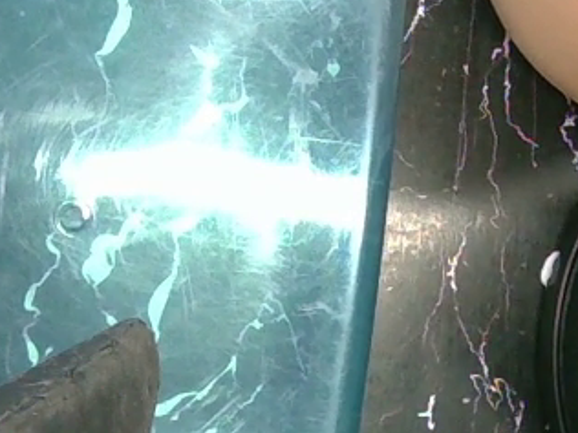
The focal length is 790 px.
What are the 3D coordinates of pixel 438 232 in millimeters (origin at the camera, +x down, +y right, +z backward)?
(8, 71, -369)

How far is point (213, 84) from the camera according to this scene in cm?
34.5

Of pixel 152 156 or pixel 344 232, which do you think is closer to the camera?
pixel 344 232

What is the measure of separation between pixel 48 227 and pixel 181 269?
0.175ft

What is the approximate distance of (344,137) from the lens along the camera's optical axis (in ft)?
0.887

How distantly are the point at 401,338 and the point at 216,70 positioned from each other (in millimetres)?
144

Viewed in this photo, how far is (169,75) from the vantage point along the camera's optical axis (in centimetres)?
34.0

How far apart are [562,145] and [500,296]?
8.7cm

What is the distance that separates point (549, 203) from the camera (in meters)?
0.388

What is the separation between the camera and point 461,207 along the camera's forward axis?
0.374 meters

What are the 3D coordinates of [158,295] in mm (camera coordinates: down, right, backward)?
(32, -52, -330)

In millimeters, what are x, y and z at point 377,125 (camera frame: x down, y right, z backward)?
(-32, 32, -275)

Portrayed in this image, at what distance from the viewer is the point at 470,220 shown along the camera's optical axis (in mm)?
375

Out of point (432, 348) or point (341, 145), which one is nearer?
point (341, 145)

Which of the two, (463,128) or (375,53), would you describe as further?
(463,128)

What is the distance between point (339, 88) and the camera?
0.893ft

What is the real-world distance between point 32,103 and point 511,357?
0.789ft

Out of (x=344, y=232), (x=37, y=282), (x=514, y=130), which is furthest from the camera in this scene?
(x=514, y=130)

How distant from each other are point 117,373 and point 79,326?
19.7 centimetres

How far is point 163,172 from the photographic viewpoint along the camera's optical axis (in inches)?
13.22

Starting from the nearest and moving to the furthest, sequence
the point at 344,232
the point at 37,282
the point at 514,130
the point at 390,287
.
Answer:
the point at 344,232 → the point at 37,282 → the point at 390,287 → the point at 514,130

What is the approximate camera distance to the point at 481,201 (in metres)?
0.377

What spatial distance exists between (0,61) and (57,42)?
22 mm
